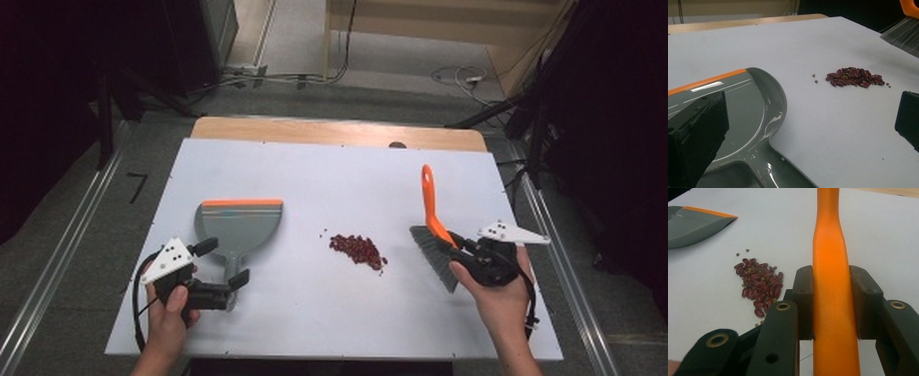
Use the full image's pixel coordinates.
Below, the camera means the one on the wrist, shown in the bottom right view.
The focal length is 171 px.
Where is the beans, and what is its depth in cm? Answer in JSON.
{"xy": [759, 283], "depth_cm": 24.4}
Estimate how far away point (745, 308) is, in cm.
22.7
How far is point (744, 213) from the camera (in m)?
0.38
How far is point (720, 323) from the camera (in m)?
0.22
